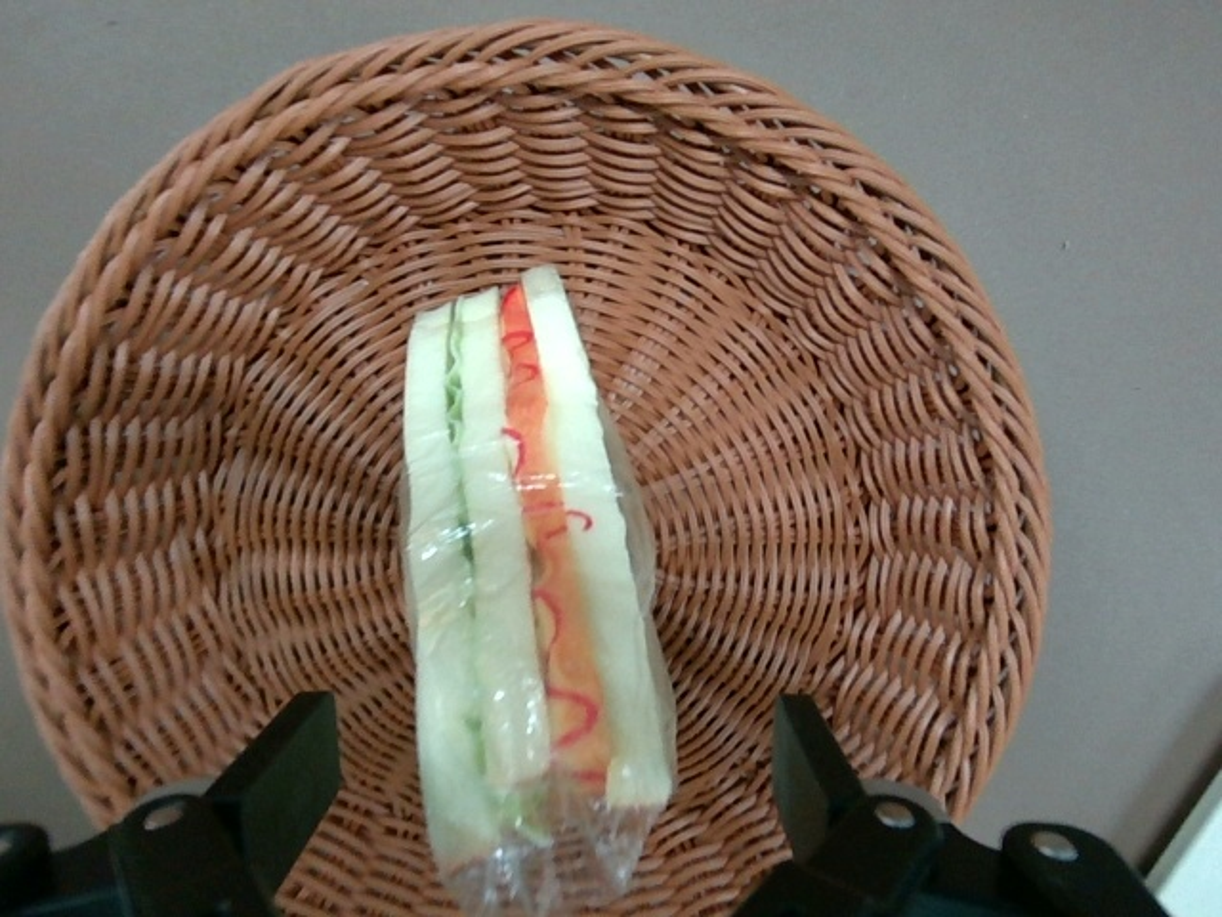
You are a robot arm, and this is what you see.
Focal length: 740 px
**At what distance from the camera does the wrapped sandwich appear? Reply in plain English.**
The distance from the camera to the wrapped sandwich is 0.137 metres.

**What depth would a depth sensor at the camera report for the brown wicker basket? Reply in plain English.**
The z-distance from the camera to the brown wicker basket is 0.247 metres.

